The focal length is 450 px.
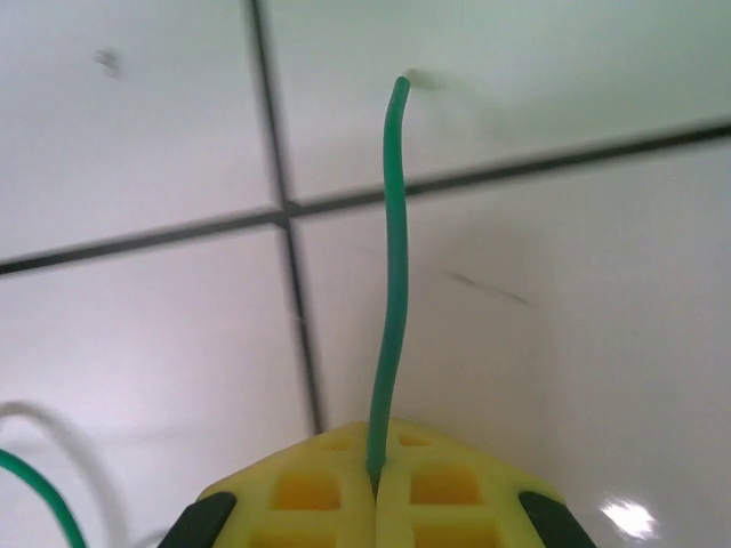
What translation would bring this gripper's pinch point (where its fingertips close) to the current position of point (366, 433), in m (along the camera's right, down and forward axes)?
(-0.002, -0.006, -0.010)

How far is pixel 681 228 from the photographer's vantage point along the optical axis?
0.085m

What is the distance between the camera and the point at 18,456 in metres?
0.113

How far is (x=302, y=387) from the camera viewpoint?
9.9 cm

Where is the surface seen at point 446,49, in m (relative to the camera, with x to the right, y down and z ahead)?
(0.017, -0.047, 0.093)

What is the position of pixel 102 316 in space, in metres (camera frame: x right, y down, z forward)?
(-0.063, 0.009, 0.108)

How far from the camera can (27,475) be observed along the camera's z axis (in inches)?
4.31

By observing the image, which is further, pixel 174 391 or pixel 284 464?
pixel 174 391

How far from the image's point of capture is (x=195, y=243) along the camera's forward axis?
0.103 meters

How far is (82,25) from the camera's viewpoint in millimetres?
108

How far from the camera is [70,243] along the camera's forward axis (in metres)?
0.109

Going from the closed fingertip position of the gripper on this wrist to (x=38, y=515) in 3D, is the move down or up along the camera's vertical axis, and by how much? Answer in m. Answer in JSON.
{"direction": "down", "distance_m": 0.025}

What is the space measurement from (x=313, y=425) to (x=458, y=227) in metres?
0.053

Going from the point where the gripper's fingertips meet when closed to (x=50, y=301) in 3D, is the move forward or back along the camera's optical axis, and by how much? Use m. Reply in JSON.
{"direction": "forward", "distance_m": 0.017}

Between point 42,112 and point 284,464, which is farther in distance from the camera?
point 42,112

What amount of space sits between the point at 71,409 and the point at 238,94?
0.086 metres

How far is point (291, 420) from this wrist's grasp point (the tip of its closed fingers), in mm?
20

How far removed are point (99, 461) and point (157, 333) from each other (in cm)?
3.5

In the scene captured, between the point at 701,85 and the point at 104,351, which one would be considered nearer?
the point at 701,85

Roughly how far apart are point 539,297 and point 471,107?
4.1 centimetres

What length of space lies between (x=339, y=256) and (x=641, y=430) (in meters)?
0.069

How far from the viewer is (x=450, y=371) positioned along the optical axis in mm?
93

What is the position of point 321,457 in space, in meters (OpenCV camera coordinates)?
(-0.007, 0.030, 0.075)

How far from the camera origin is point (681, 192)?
0.279 feet
